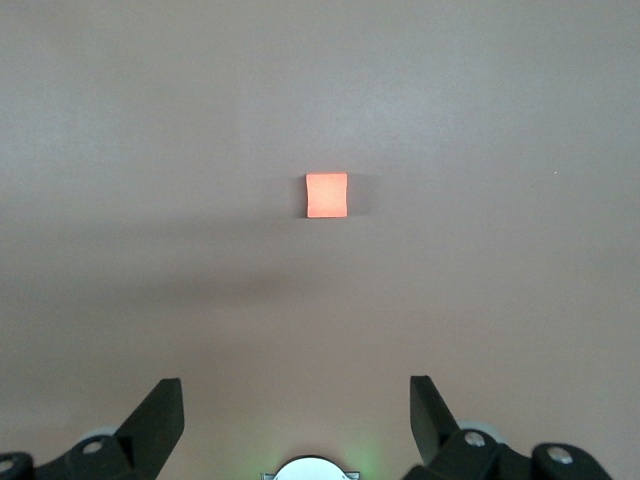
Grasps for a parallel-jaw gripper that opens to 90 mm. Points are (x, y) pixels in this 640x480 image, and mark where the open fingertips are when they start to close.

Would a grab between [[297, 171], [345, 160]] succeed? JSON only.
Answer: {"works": false, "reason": "slips"}

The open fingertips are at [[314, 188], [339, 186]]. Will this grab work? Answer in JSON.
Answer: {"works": false, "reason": "too_narrow"}

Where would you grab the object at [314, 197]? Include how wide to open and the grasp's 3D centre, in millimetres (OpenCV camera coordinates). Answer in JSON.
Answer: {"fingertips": [[302, 194], [351, 194]], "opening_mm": 77, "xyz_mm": [7, -74, 607]}

